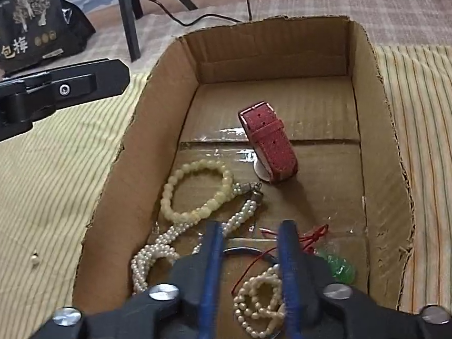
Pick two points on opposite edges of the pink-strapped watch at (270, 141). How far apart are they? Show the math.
Physical size ≈ 2.1 cm
Edges: (254, 148), (286, 135)
Apparent size = √((286 - 254)² + (148 - 135)²) = 35 px
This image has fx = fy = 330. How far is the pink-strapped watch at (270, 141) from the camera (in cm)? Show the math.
Depth = focal length × physical size / apparent size = 330 × 2.1 / 35 = 19.8 cm
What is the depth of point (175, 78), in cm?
28.2
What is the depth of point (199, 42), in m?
0.290
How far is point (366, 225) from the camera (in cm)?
19.9
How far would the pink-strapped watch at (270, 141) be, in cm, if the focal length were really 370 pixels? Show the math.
Depth = focal length × physical size / apparent size = 370 × 2.1 / 35 = 22.2 cm
